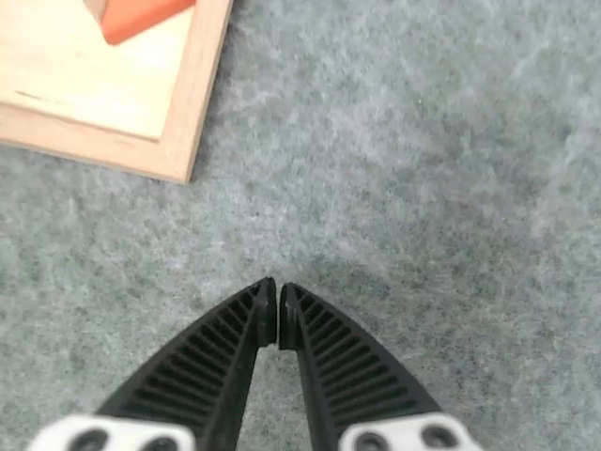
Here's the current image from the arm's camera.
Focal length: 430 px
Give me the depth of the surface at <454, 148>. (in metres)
Approx. 0.156 m
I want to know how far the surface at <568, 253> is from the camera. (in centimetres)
Approx. 15.7 cm
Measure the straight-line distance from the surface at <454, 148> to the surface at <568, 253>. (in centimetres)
Approx. 5.7 cm
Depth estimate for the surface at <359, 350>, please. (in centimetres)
Approx. 9.8 cm
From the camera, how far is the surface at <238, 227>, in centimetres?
Approx. 14.5 cm
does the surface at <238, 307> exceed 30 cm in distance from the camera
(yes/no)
No
